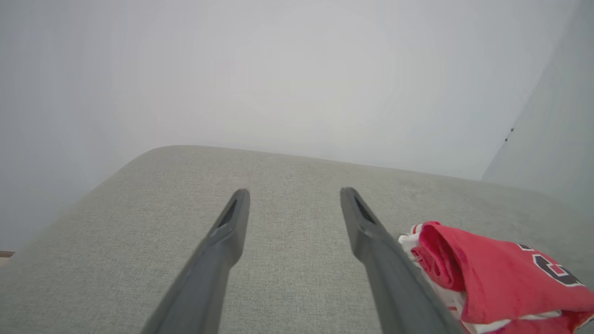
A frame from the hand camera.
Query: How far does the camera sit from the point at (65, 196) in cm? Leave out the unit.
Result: 73.9
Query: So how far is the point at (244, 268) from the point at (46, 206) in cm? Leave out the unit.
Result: 84.9
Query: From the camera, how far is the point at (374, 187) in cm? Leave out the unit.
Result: 43.7
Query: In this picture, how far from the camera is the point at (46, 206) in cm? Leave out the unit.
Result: 68.2
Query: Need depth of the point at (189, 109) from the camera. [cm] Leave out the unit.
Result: 65.4
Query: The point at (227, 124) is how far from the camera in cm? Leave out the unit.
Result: 67.6
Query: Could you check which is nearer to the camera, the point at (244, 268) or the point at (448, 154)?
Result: point at (244, 268)
